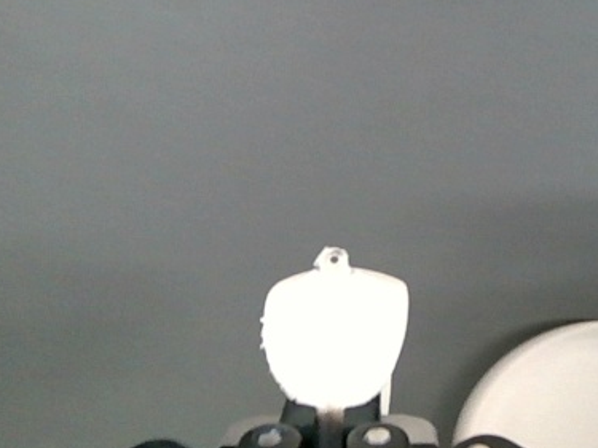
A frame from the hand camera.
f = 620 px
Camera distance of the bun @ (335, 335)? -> About 13.3 cm
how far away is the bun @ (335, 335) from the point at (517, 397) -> About 33.9 cm
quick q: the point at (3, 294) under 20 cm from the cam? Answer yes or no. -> No
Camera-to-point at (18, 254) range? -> About 44.5 cm
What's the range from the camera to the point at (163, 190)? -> About 42.2 cm
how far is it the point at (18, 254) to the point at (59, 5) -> About 16.8 cm
